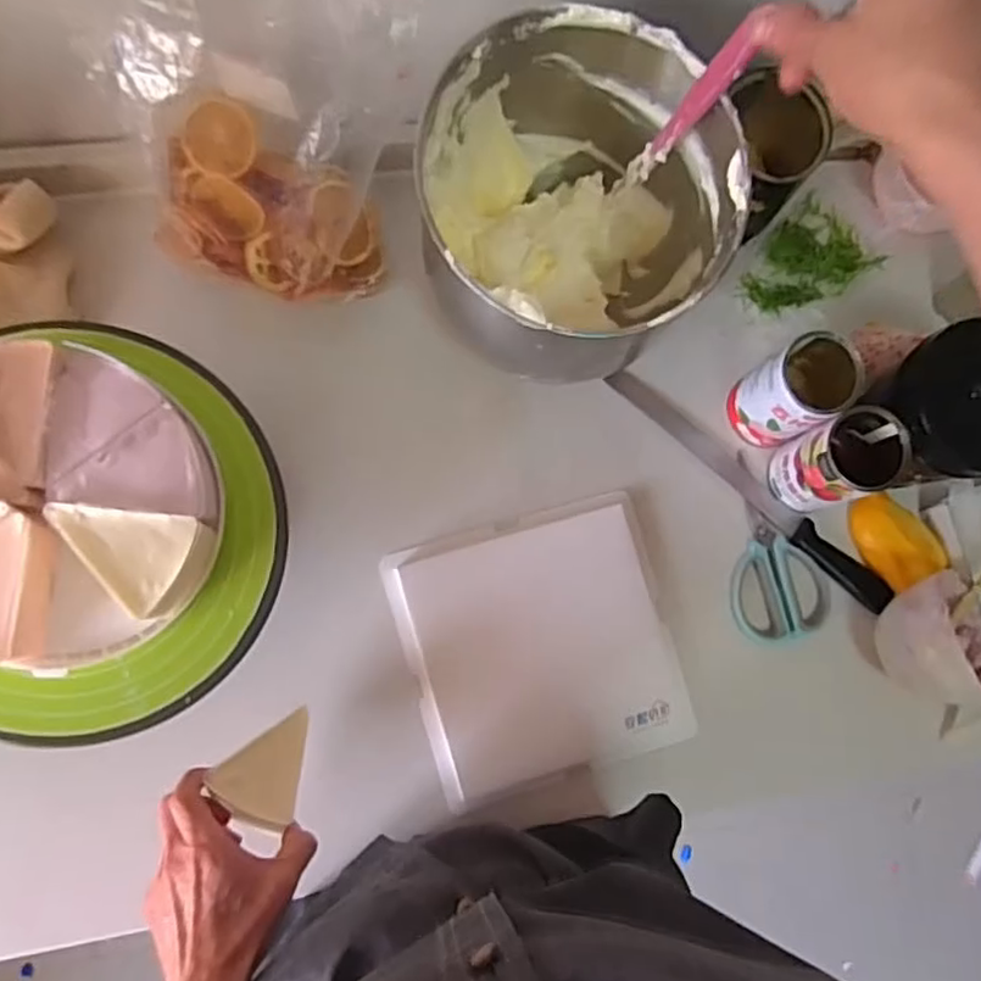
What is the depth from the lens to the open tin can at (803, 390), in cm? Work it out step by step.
Edge pixels: (733, 432), (856, 351)
Physical size parallel to the image plane ≈ 13.1 cm
Size in the image = √((856 - 733)² + (432 - 351)²) = 147 px
Focal length ≈ 750 px
Distance = focal length · physical size / size in the image = 750 · 13.1 / 147 = 66.8 cm
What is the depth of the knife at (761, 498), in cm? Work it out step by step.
Edge pixels: (616, 373), (887, 605)
Physical size parallel to the image plane ≈ 34.3 cm
Size in the image = √((887 - 616)² + (605 - 373)²) = 357 px
Distance = focal length · physical size / size in the image = 750 · 34.3 / 357 = 72.1 cm
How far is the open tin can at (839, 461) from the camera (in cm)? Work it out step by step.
Edge pixels: (777, 498), (905, 428)
Physical size parallel to the image plane ≈ 13.1 cm
Size in the image = √((905 - 777)² + (498 - 428)²) = 146 px
Distance = focal length · physical size / size in the image = 750 · 13.1 / 146 = 67.3 cm
